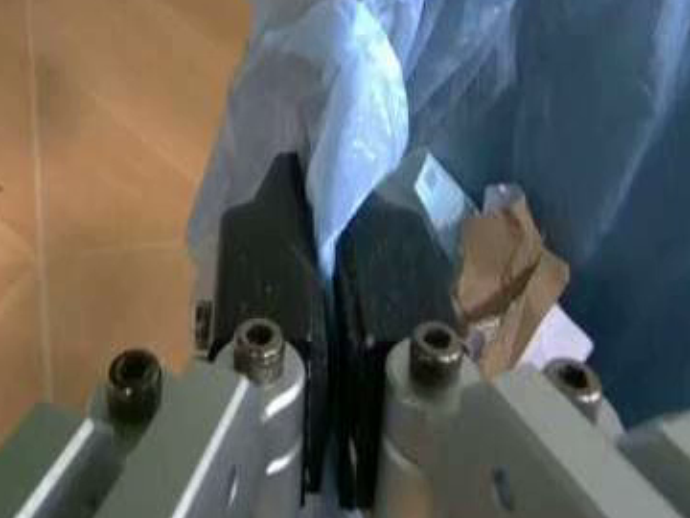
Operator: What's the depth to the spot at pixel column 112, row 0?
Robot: Approx. 68.1 centimeters
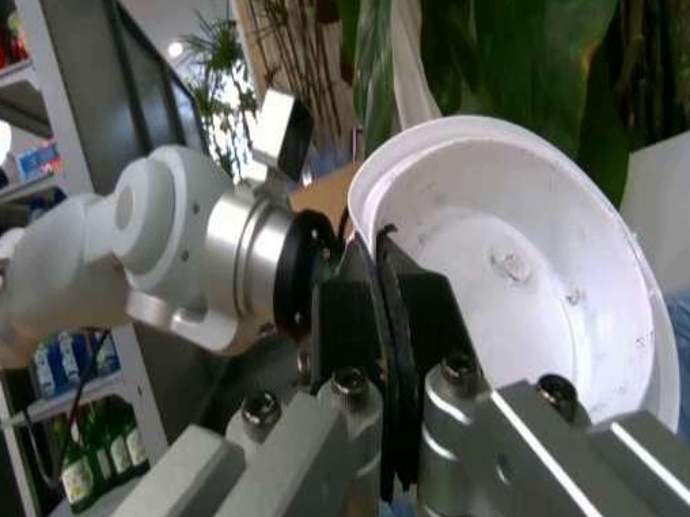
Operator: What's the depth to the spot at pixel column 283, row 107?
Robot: Approx. 31.3 centimeters
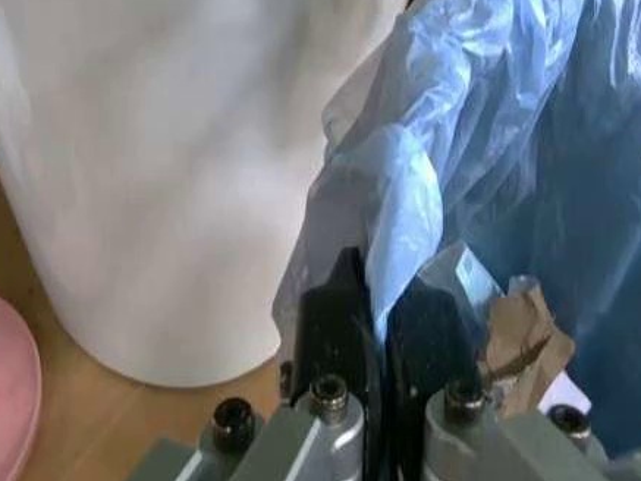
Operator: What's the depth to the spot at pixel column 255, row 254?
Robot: Approx. 40.1 centimeters
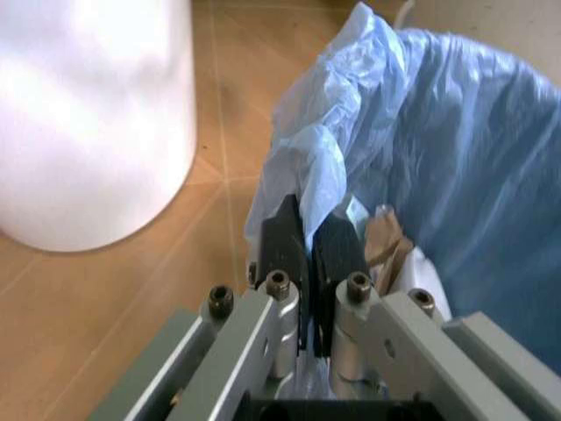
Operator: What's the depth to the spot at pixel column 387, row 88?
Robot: Approx. 15.1 centimeters
